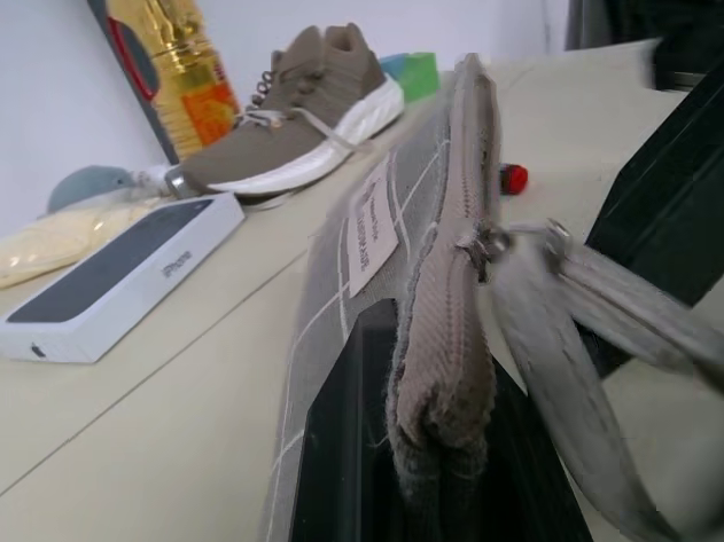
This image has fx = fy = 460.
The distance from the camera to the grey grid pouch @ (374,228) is 5.1 inches.
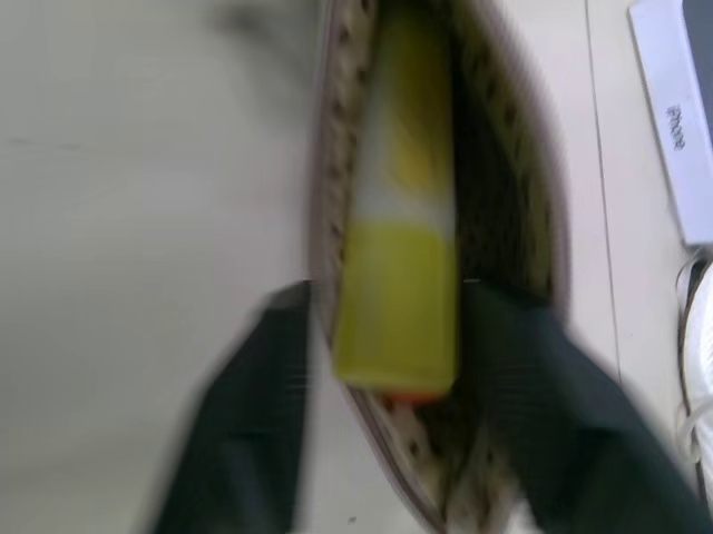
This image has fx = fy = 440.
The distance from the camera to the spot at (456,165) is 4.7 inches.
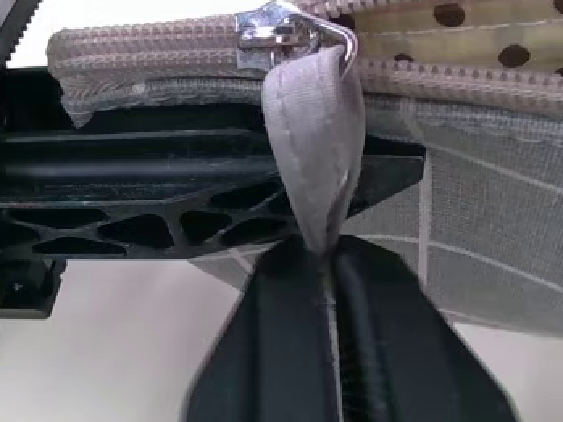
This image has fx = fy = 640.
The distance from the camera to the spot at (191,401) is 2.6 inches.
